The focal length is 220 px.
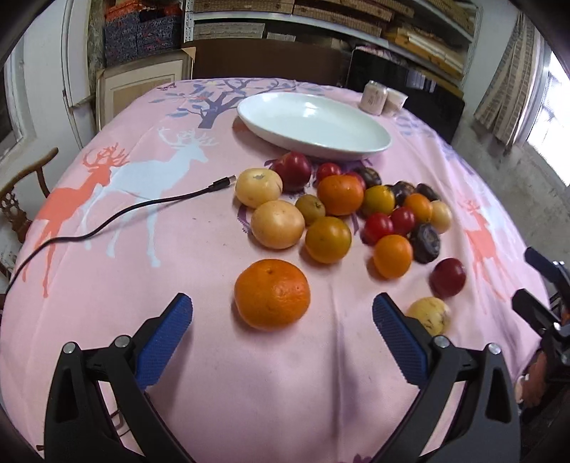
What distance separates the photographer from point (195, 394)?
101 mm

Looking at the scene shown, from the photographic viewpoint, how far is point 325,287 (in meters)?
0.17

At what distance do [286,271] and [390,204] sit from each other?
14.4 centimetres

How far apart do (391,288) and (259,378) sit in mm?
130

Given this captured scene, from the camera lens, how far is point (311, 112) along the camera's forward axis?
15.20 inches

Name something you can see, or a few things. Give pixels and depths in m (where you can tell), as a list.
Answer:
- large orange (273, 294): 0.118 m
- empty white oval plate (314, 125): 0.349 m
- black cable (114, 218)

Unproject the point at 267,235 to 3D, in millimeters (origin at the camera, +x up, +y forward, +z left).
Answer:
(-1, 169, 11)

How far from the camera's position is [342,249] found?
6.47 inches

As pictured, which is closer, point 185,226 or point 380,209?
point 185,226

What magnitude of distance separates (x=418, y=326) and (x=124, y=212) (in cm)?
23.5

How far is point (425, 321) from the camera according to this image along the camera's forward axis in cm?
12.3

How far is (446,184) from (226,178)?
0.36 meters

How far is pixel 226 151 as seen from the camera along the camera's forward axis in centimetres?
26.9

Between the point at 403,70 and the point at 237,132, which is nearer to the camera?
the point at 237,132

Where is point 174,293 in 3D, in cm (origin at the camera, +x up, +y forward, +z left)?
(-4.3, 14.3, 7.9)

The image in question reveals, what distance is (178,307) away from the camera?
0.10 meters

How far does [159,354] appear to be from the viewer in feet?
0.23

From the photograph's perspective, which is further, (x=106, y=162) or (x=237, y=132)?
(x=237, y=132)
